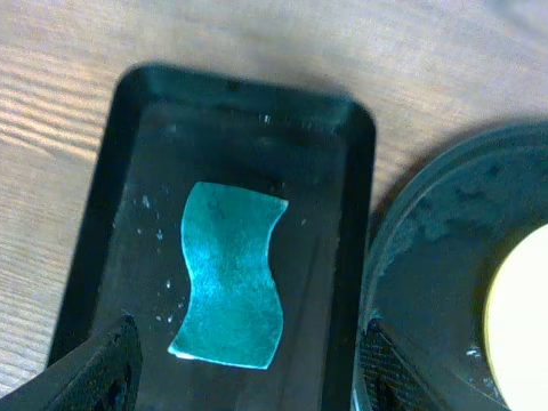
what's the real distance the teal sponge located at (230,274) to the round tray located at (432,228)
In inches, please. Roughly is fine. Close to 6 inches.
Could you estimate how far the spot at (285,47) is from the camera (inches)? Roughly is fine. Around 13 inches.
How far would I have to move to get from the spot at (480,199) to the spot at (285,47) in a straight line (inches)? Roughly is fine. Around 8 inches.
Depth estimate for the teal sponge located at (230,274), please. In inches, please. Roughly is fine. Somewhere near 9 inches.
